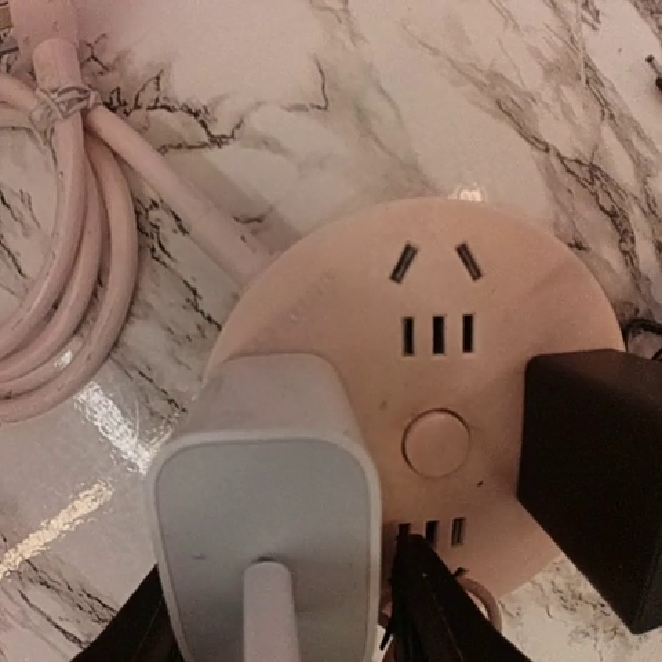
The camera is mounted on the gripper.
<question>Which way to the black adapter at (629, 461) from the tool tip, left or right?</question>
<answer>right</answer>
